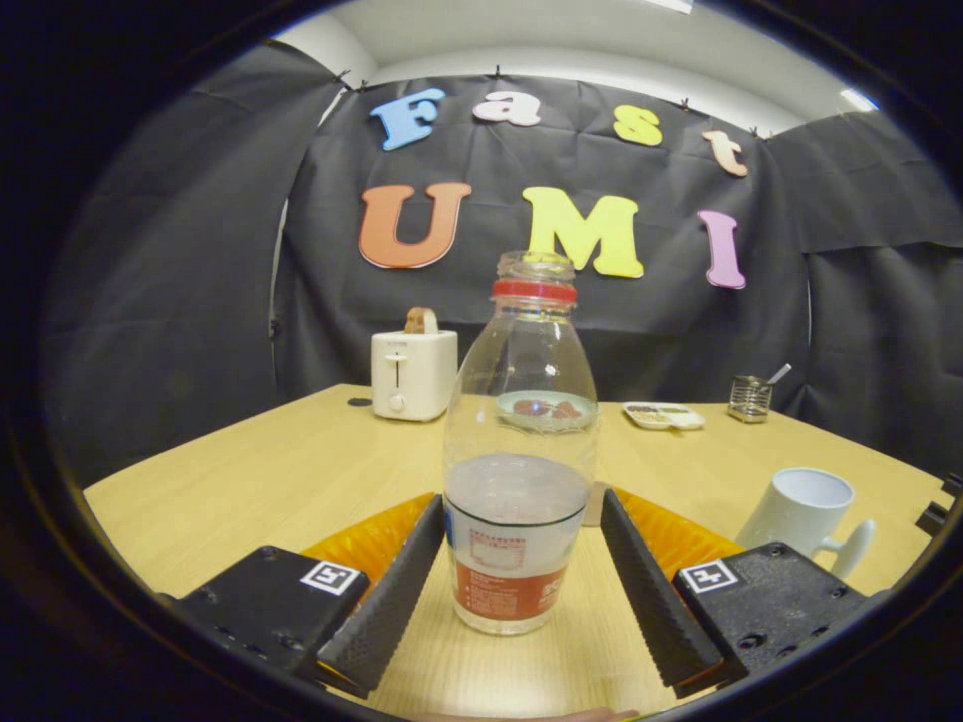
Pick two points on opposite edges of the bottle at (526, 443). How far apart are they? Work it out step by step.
Actual span ≈ 5.6 cm
Opposite edges: (444, 437), (595, 449)
Span in the image = √((595 − 444)² + (449 − 437)²) = 151 px
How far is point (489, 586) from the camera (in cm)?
11.2
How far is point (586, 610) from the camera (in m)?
0.151
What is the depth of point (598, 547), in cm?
22.6
